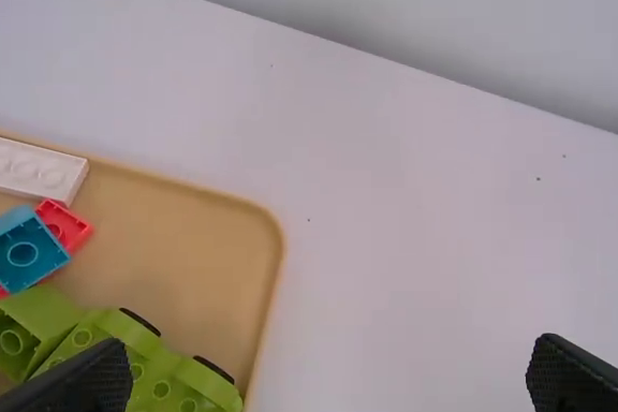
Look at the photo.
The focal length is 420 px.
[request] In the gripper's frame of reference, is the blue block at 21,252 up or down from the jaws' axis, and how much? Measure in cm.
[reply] Go 4.2 cm down.
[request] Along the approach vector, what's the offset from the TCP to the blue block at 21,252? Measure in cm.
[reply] About 11.2 cm.
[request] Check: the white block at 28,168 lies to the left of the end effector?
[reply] Yes.
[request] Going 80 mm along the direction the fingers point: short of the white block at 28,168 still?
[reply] Yes.
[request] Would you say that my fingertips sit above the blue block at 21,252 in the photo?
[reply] No.
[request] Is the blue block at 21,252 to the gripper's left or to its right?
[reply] Pretty sure it's left.
